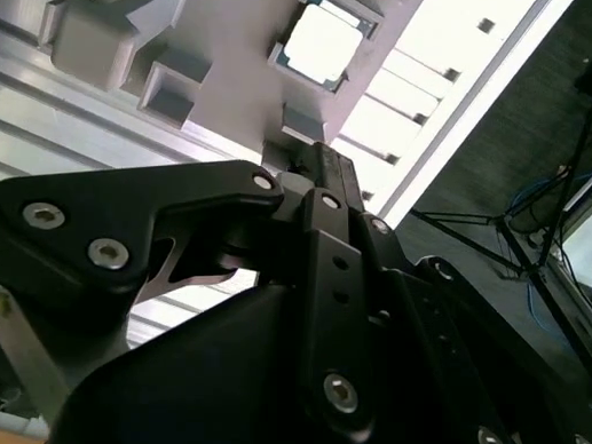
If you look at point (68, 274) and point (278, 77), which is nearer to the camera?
point (68, 274)

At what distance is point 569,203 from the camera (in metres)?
1.10

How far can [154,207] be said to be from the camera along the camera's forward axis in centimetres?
8.7

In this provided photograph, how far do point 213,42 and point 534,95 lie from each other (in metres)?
1.13

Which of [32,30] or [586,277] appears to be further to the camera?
[586,277]

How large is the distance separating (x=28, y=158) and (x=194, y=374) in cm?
38.0

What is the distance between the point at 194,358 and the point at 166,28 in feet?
0.97

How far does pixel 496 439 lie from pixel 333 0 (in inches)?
11.05

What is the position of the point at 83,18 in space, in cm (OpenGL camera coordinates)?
(-8.5, 8.1, -17.5)

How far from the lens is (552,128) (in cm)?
124.0

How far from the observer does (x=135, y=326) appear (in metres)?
0.49

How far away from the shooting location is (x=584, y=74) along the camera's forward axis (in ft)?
3.76

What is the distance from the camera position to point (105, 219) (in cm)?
7.9

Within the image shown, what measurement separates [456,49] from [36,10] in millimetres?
299

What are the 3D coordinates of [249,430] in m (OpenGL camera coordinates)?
(-0.006, -0.028, -0.062)

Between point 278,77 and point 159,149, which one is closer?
point 278,77

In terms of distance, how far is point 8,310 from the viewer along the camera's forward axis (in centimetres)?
7.4

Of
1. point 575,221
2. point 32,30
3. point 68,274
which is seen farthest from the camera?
point 575,221

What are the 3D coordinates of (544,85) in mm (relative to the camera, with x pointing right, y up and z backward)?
(651, 359, -1169)

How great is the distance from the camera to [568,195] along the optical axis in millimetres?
1119

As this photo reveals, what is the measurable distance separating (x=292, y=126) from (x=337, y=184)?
0.18 m

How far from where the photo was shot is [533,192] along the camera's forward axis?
123.0cm

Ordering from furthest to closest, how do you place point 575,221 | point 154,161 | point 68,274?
point 575,221 > point 154,161 > point 68,274
